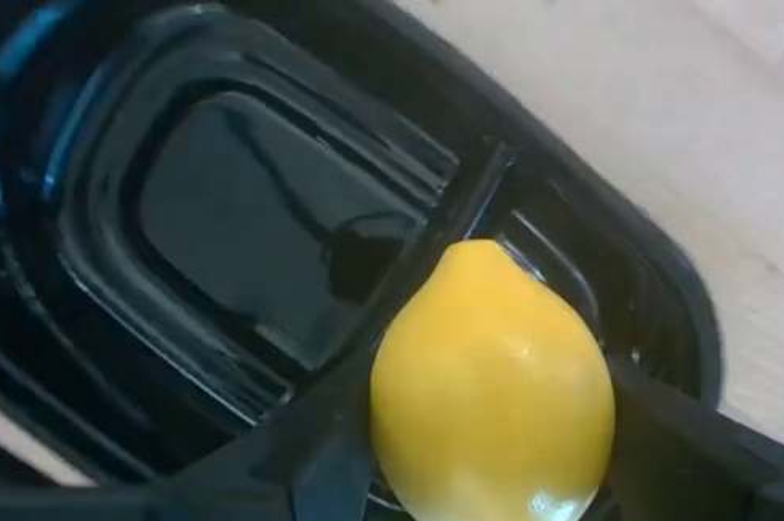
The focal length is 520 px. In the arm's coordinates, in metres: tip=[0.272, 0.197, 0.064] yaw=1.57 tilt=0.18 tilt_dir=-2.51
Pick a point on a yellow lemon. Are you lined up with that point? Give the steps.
Yellow lemon: at (493, 405)
Spot straight below the gripper: (494, 375)
Gap right in the image: about 0.000 m
Gap up in the image: about 0.004 m
Image right, in the arm's axes = (cos(yaw), sin(yaw)) = (cos(1.57), sin(1.57)) = (0.001, 1.000)
Image up, in the arm's axes = (-sin(yaw), cos(yaw)) = (-1.000, 0.001)
Move = gap right * image right + gap up * image up = 0.000 * (0.001, 1.000) + 0.004 * (-1.000, 0.001) = (-0.004, 0.000) m
New position = tip + move = (0.272, 0.197) + (-0.004, 0.000) = (0.268, 0.197) m
Distance to move = sqrt((-0.004)^2 + 0.000^2) = 0.004 m
Lined up (within 0.02 m)? 0.004 < 0.02, so yes
